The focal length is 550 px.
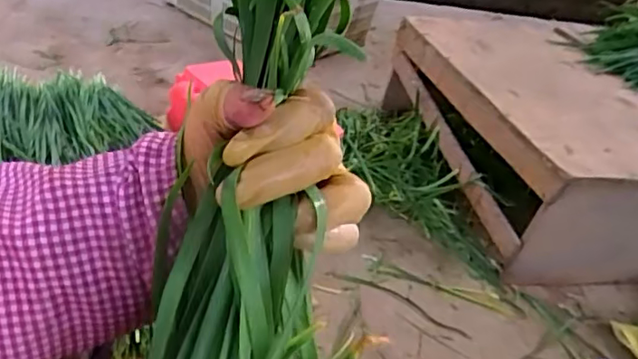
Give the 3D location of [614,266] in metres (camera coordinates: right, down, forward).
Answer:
(0.502, 0.147, 1.130)

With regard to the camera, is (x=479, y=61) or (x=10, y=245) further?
(x=479, y=61)

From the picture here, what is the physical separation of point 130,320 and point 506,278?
873 millimetres

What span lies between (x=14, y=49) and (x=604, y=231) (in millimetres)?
1322

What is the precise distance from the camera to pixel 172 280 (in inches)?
10.41

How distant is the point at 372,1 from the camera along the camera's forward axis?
68.44 inches

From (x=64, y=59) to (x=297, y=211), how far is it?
1.248 meters

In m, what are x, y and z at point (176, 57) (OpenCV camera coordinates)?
(-0.390, -0.335, 1.460)

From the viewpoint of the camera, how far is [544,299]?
42.14 inches

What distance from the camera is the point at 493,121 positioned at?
3.503ft

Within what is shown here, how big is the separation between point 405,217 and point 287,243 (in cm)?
92.0

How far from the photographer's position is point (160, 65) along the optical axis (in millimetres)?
1421

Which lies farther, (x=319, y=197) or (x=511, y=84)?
(x=511, y=84)

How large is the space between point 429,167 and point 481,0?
1.823m

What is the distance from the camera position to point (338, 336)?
89.8 cm

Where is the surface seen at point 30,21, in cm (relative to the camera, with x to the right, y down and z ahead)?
(-83.9, -46.2, 145.8)

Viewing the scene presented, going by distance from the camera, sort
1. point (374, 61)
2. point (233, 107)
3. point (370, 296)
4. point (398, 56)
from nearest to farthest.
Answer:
1. point (233, 107)
2. point (370, 296)
3. point (398, 56)
4. point (374, 61)

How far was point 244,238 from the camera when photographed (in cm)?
25.6

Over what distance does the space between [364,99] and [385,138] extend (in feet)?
1.395

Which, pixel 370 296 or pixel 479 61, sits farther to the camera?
pixel 479 61

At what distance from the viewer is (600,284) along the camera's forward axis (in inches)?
44.71

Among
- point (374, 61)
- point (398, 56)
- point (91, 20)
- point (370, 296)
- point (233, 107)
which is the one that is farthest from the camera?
point (374, 61)

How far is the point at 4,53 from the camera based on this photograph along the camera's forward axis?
49.68 inches
